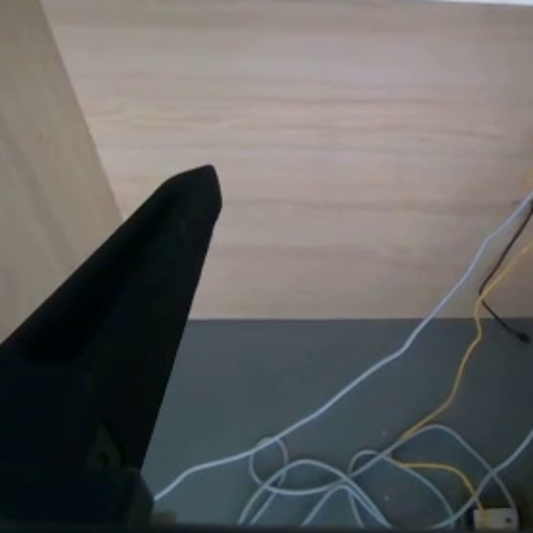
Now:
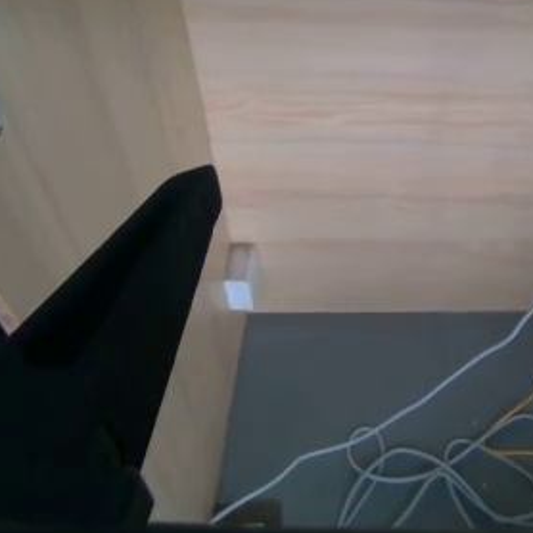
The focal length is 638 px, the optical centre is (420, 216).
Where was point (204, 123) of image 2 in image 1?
[84, 128]
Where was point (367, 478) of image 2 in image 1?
[266, 490]
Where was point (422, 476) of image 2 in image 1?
[323, 488]
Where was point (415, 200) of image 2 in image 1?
[314, 206]
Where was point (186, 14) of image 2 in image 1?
[49, 19]
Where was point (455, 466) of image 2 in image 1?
[357, 479]
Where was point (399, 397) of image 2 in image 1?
[308, 405]
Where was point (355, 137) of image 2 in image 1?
[242, 142]
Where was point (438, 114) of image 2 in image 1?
[323, 120]
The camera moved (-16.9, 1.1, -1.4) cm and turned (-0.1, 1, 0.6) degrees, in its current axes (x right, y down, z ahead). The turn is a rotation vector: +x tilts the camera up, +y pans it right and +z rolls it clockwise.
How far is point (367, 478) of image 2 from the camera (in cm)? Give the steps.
Match in image 1: (266, 490)
Lens distortion: small
Corrected for the turn = (266, 490) rotated by (0.1, -1, -0.6) degrees = (257, 492)
Shift in x = 257 - 367 = -110 px
Pixels from centre = 257 - 420 = -163 px
Depth = (focal length · move right - pixels from centre · move ahead) / shift = (638 · (-16.9) - (-163) · (-1.4)) / (-110) = (-10782.2 - 228.2) / (-110) = -11010.4 / (-110) = 100.1 cm
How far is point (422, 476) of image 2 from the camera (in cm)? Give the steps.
Match in image 1: (323, 488)
Lens distortion: small
Corrected for the turn = (323, 488) rotated by (0.1, -1, -0.6) degrees = (315, 488)
Shift in x = 315 - 422 = -107 px
Pixels from centre = 315 - 420 = -105 px
Depth = (focal length · move right - pixels from centre · move ahead) / shift = (638 · (-16.9) - (-105) · (-1.4)) / (-107) = (-10782.2 - 147) / (-107) = -10929.2 / (-107) = 102.1 cm
